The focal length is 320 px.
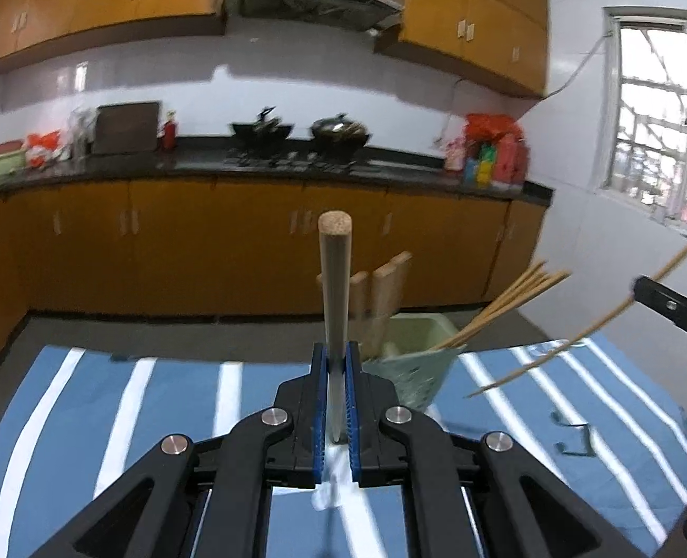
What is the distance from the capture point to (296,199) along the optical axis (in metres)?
1.357

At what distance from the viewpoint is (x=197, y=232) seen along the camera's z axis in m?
1.292

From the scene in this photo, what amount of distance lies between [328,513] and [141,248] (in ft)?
4.462

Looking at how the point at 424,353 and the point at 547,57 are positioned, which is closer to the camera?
the point at 424,353

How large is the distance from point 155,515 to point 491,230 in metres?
1.941

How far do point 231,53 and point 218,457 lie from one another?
6.457 feet

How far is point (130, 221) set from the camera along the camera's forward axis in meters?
1.167

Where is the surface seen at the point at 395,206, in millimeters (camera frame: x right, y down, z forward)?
(248, -345, 1505)

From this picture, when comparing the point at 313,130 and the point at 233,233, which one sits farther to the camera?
the point at 313,130

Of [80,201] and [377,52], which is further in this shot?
[377,52]

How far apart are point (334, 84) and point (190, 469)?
1.992 metres

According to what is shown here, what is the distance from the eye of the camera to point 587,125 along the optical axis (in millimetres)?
1382

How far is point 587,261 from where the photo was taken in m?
1.519

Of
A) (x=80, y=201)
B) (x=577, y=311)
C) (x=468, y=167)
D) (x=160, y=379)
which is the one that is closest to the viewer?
(x=160, y=379)

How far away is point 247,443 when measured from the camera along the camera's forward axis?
6.5 centimetres

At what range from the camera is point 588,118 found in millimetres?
1361

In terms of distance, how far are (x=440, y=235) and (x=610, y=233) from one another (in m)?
1.039

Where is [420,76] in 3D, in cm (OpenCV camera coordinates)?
(50.3, -129.9, 175.5)

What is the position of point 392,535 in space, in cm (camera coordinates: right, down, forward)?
(5.1, 25.8, 24.9)

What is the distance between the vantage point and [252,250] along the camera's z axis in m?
1.407

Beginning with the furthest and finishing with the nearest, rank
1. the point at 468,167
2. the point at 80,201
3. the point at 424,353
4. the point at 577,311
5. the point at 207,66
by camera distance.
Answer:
the point at 468,167 → the point at 577,311 → the point at 207,66 → the point at 80,201 → the point at 424,353

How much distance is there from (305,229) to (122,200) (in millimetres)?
832

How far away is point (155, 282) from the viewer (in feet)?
4.368
